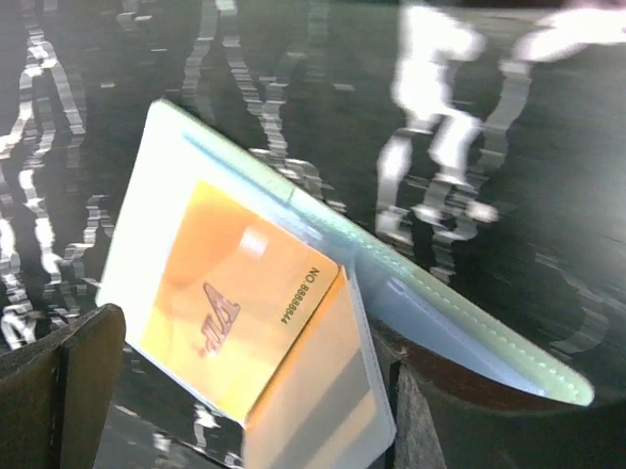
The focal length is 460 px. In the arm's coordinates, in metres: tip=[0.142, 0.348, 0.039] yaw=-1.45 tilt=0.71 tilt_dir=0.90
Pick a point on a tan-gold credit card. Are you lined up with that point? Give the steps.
Tan-gold credit card: pixel (245, 281)
Where the gripper would land if lowered vertically: (247, 299)
Gap right in the picture ~ -0.001 m
Gap up in the picture ~ 0.006 m
Picture right, in the arm's axes = (cos(yaw), sin(yaw)) = (cos(-1.45), sin(-1.45)) = (0.121, -0.993)
Picture up, in the arm's axes = (-sin(yaw), cos(yaw)) = (0.993, 0.121)
Move = gap right * picture right + gap up * picture up = -0.001 * (0.121, -0.993) + 0.006 * (0.993, 0.121) = (0.006, 0.002) m
New position = tip + move = (0.142, 0.348) + (0.006, 0.002) = (0.148, 0.350) m
Distance to move = sqrt(0.006**2 + 0.002**2) = 0.006 m
Lined up (within 0.02 m)? 0.006 < 0.02, so yes
